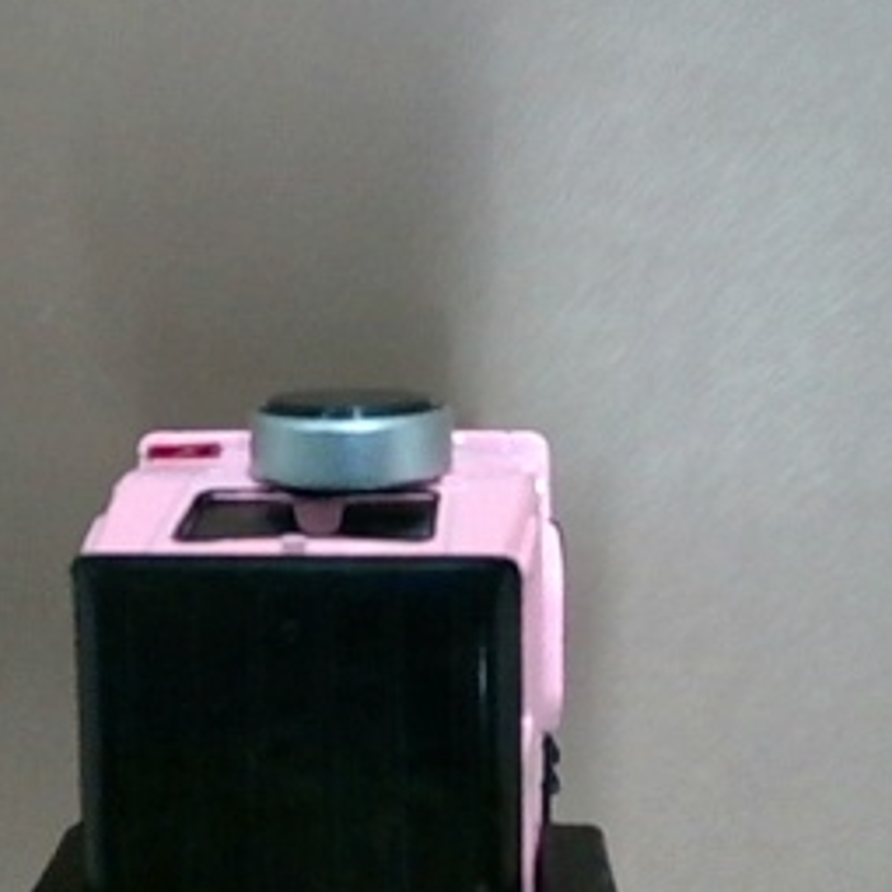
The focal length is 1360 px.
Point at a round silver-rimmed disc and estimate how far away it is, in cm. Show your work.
Pixel: (316, 439)
Opposite edges: (253, 440), (449, 440)
Apparent size = 449 - 253 = 196 px
Physical size ~ 1.9 cm
Distance = focal length * physical size / apparent size = 1360 * 1.9 / 196 = 13.2 cm
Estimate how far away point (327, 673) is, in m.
0.12
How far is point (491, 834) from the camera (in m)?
0.12
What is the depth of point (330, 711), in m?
0.12
